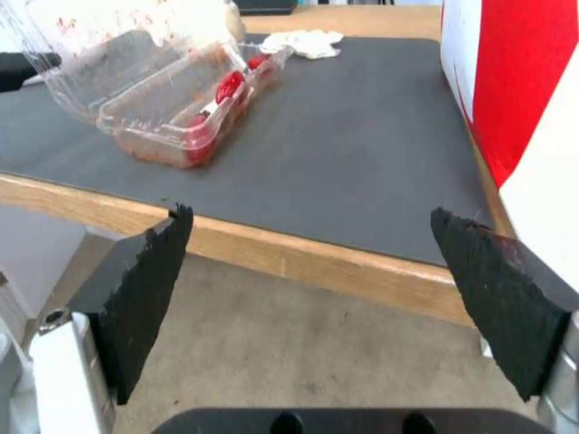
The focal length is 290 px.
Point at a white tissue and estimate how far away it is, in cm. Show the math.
Location: (312, 44)
Edge pixels: (266, 38), (332, 46)
Span in pixels = √((332 - 266)² + (46 - 38)²) = 66 px
Real span ≈ 9.7 cm
Depth = focal length · real span / span in pixels = 290 · 9.7 / 66 = 42.6 cm
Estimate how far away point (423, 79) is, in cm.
36.0
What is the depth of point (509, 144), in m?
0.157
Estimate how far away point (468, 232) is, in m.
0.102
